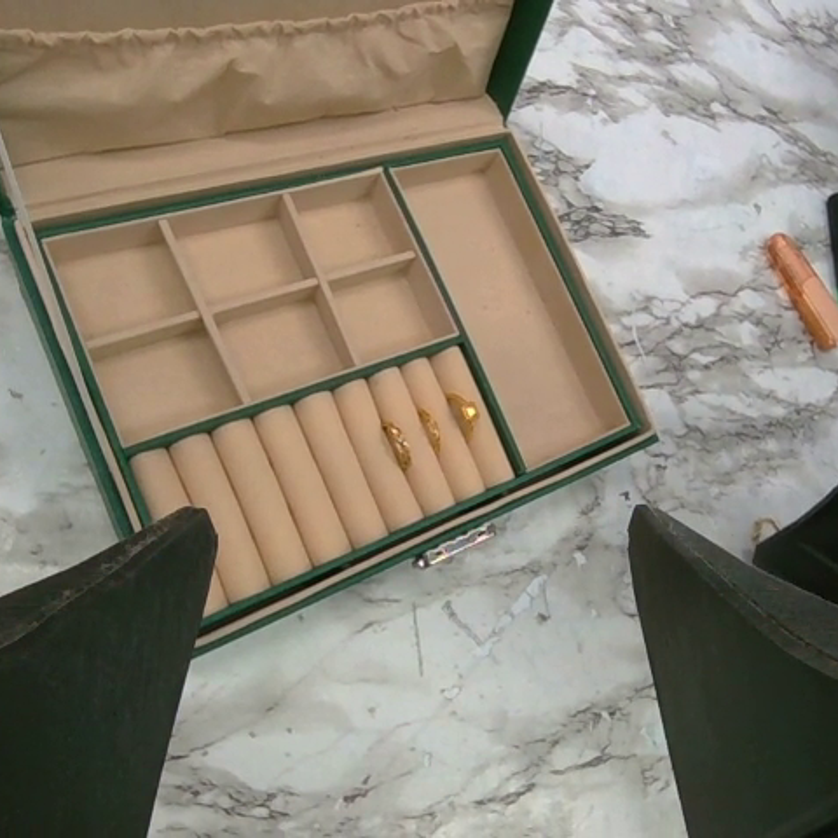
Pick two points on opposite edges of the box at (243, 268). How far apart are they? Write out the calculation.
Real size ≈ 22.7 cm
Endpoints: (41, 333), (532, 177)
Size in pixels = √((532 − 41)² + (333 − 177)²) = 515 px
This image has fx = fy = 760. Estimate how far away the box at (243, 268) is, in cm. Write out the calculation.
Distance from the camera = focal length × real size ÷ size in pixels = 760 × 22.7 ÷ 515 = 33.5 cm
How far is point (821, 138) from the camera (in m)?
0.566
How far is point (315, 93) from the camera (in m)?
0.305
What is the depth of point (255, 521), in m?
0.277
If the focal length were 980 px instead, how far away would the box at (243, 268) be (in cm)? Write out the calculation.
Distance from the camera = focal length × real size ÷ size in pixels = 980 × 22.7 ÷ 515 = 43.2 cm
